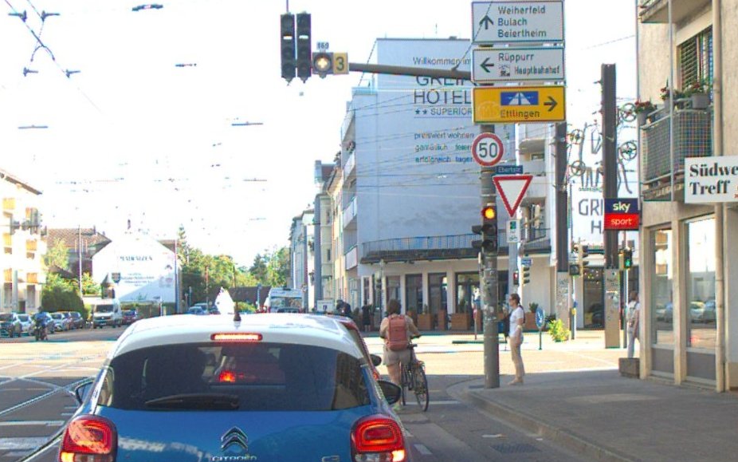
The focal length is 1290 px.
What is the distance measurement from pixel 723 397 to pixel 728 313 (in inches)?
62.7

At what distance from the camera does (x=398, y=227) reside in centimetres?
7415

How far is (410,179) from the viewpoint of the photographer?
74.4 metres

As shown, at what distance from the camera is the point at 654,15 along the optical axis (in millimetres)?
20712

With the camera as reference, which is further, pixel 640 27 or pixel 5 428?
pixel 640 27

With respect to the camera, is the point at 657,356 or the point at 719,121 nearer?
the point at 719,121

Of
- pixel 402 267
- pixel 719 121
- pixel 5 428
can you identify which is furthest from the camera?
pixel 402 267

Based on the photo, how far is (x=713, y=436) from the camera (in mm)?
13305

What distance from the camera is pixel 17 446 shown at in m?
14.2

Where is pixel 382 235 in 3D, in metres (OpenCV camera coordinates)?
(0.83, 0.26, 74.05)

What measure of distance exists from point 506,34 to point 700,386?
23.5 ft

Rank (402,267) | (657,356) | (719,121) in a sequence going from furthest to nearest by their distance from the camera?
(402,267) → (657,356) → (719,121)

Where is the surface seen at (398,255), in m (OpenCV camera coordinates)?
(1.63, 1.30, 69.72)

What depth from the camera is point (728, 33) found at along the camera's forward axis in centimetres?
1899

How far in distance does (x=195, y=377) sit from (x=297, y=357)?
123 centimetres

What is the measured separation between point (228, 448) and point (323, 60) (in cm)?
1817

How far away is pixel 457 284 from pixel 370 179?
329 inches

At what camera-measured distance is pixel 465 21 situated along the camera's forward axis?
23364 mm

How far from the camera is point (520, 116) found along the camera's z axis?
23.4 m

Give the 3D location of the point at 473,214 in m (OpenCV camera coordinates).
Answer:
(6.08, -0.91, 74.66)

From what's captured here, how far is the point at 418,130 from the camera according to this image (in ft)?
245

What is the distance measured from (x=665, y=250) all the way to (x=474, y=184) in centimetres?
5177

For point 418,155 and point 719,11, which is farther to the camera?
point 418,155
